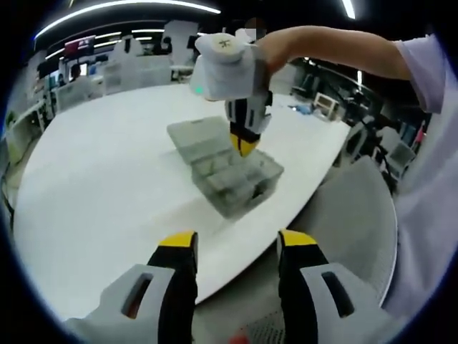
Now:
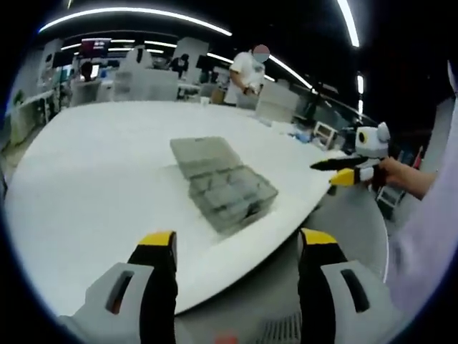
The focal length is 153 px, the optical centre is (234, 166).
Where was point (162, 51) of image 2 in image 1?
[151, 38]
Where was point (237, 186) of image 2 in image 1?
[240, 167]
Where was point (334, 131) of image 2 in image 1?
[335, 102]
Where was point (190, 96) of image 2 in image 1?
[185, 77]
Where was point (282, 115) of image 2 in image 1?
[280, 88]
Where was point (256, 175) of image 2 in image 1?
[259, 153]
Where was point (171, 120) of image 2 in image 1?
[166, 104]
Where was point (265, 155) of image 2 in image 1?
[266, 130]
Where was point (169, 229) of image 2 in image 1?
[176, 220]
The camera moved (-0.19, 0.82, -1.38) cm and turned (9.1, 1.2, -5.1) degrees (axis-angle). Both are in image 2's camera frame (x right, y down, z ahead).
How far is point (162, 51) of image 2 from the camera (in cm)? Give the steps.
Same point in image 1: (151, 38)
Lens distortion: too large to triangulate
Depth: about 369.1 cm
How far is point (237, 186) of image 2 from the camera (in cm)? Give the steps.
Same point in image 1: (240, 167)
Lens distortion: small
Without the rotation = (240, 167) rotated by (-9.1, -1.2, 5.1) degrees = (236, 192)
Parallax in y = 192 - 186 = 6 px, too small to triangulate
Depth: about 31.2 cm
